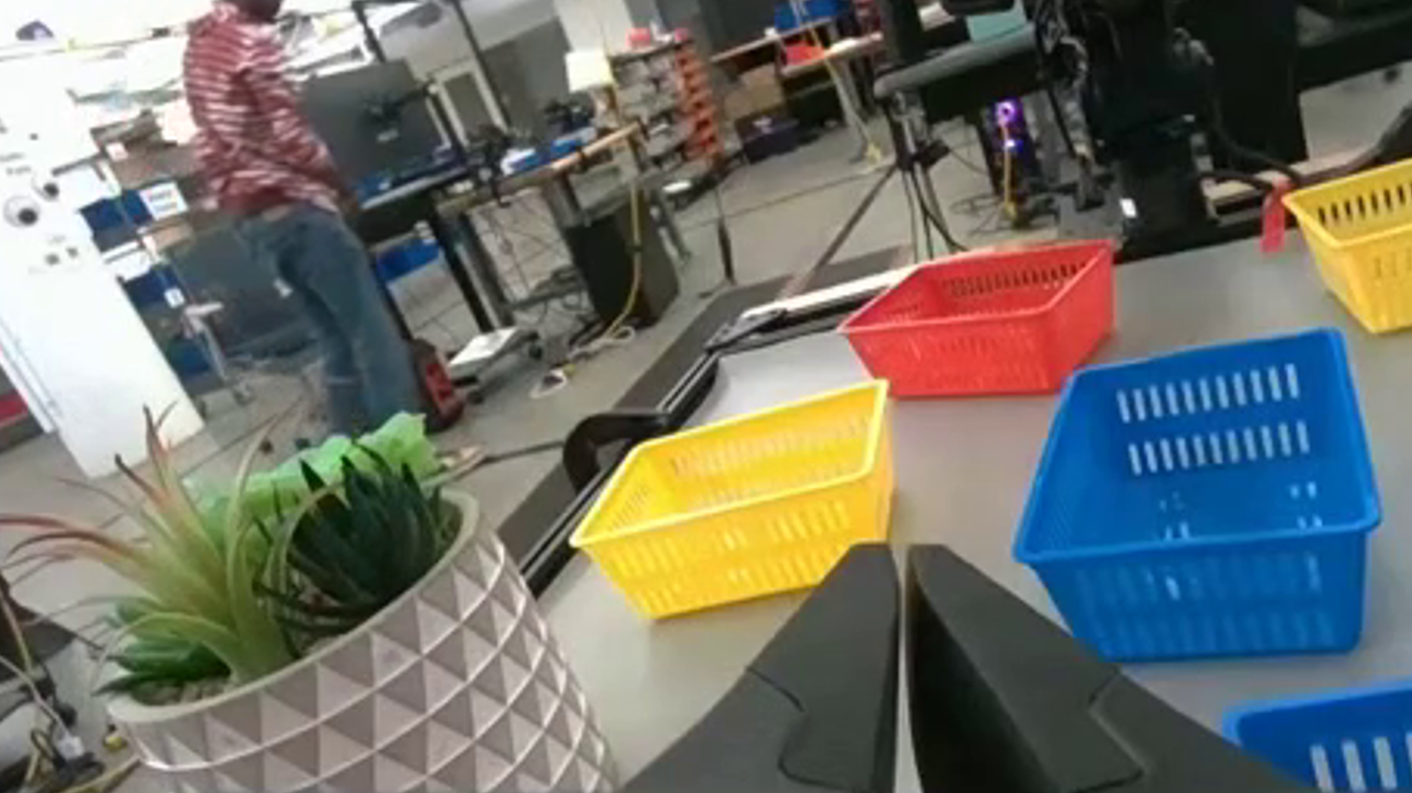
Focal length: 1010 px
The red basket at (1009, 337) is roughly 16.9 centimeters across.
